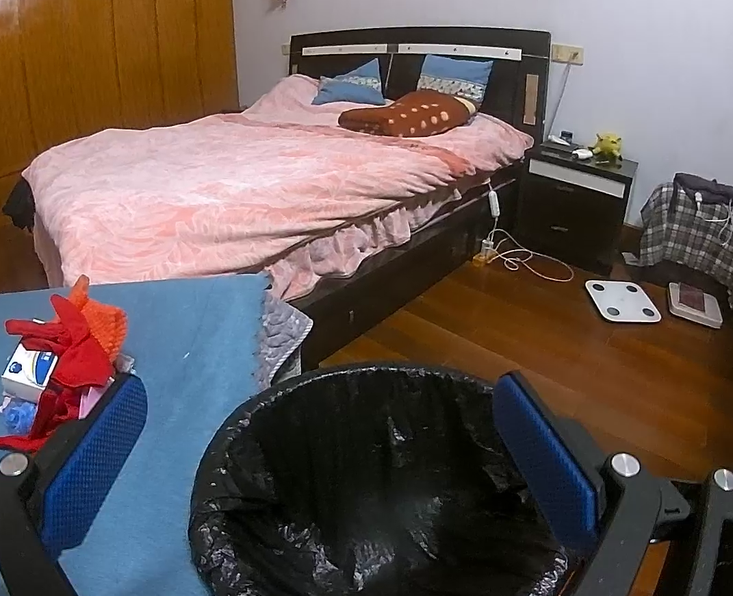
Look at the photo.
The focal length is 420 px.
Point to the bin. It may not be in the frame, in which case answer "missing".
x=374, y=497

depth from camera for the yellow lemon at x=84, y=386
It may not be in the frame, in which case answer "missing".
missing

